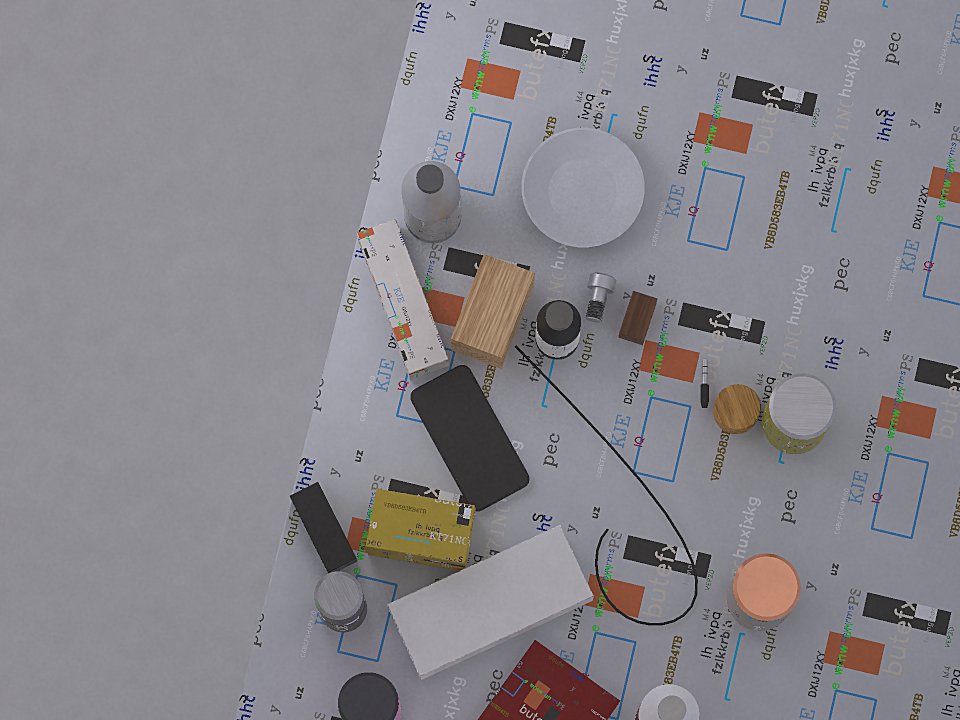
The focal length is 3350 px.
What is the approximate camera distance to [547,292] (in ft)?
12.553

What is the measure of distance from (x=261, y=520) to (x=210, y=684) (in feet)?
0.770

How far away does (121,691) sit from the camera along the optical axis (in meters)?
4.559

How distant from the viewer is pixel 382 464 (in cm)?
379.0

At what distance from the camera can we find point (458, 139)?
12.665ft

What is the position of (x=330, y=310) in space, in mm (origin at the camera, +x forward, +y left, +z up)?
(4657, 208, 69)

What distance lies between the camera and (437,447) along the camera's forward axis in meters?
3.786

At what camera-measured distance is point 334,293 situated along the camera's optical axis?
4.661 metres

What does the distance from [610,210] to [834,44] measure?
1.074ft

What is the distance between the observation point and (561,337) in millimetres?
3710

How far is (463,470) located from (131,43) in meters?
1.205

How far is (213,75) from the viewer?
472.1 cm

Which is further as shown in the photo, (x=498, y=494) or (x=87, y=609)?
(x=87, y=609)

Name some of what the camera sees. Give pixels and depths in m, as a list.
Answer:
- plate [583, 187]: 3.845 m

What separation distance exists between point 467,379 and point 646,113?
0.375m

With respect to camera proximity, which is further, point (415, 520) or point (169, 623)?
point (169, 623)

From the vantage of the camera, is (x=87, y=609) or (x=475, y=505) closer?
(x=475, y=505)

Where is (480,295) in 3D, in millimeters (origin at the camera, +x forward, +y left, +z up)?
(3756, -1, 72)
